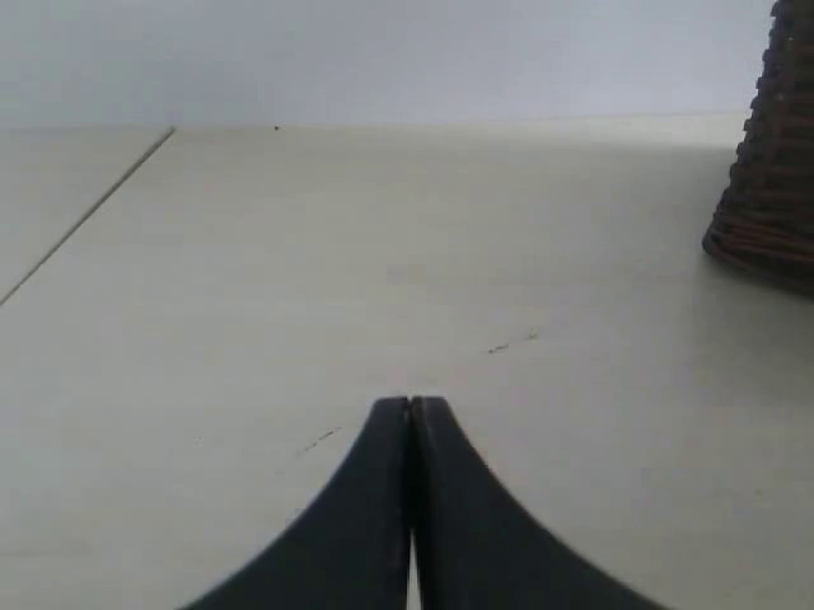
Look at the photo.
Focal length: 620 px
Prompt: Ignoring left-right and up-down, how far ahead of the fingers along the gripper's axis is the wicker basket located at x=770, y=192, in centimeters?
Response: 29.0

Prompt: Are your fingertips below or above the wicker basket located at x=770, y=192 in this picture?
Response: Below

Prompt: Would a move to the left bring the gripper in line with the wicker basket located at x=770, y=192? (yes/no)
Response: No

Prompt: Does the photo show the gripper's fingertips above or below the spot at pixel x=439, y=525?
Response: Above

